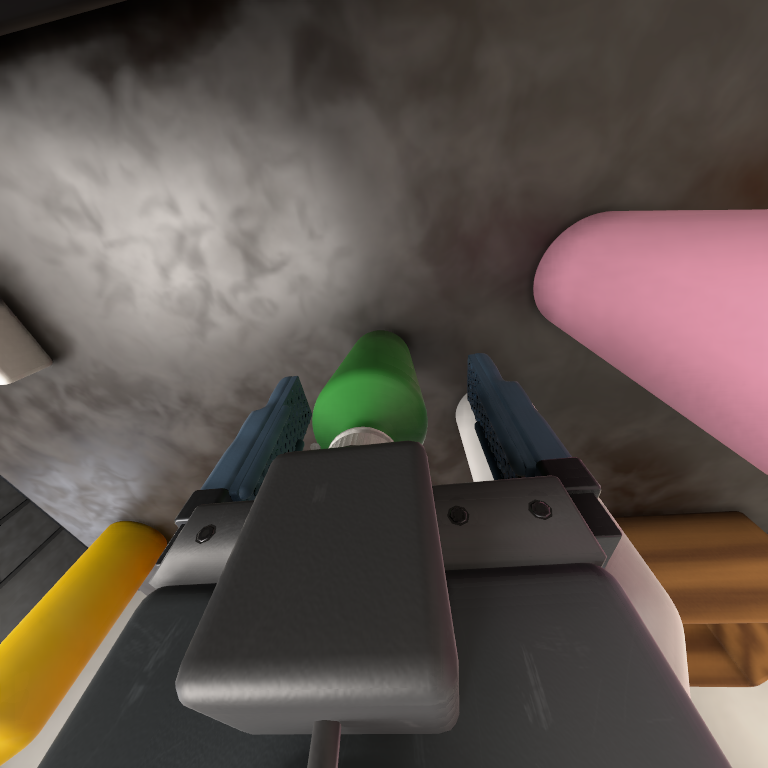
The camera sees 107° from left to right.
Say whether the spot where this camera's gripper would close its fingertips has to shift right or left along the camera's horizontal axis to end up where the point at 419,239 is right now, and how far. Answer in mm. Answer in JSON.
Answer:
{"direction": "right", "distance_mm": 23}

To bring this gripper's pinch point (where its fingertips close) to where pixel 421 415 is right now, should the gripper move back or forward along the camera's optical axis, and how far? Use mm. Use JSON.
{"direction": "back", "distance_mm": 48}

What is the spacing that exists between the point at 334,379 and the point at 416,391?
33mm

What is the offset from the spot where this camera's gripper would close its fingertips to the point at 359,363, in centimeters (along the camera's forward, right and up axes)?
(-3.9, -1.1, 1.0)

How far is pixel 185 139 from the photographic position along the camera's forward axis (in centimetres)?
16.7

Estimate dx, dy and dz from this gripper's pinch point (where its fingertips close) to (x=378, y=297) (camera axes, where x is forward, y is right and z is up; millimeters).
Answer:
(52, -4, 66)

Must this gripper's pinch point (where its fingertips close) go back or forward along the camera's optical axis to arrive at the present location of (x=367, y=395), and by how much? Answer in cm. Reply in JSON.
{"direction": "back", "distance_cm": 5.6}

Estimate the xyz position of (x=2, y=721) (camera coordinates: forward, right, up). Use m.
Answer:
(0.231, -0.311, -0.275)

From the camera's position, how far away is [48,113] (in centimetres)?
16.3

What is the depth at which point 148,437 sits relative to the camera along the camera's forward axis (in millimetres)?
293

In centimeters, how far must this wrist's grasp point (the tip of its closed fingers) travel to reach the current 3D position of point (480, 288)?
10.9

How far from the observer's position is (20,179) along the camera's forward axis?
180mm

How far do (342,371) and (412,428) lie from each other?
36 millimetres

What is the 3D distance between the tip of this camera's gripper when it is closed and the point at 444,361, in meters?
0.094

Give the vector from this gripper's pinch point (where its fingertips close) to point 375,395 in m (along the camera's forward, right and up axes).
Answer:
(-0.056, -0.003, -0.003)

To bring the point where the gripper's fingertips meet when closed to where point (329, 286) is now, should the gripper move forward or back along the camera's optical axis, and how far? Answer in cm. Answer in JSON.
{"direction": "forward", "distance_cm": 4.9}

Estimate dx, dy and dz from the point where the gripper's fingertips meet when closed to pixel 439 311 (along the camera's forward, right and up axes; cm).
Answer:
(5.6, 4.2, 5.6)

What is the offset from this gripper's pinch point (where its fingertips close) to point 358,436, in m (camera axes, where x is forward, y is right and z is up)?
(-0.076, -0.008, -0.014)

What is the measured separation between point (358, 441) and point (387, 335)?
12.9cm

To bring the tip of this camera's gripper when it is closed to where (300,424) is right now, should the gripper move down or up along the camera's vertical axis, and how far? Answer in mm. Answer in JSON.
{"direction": "down", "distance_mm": 20}
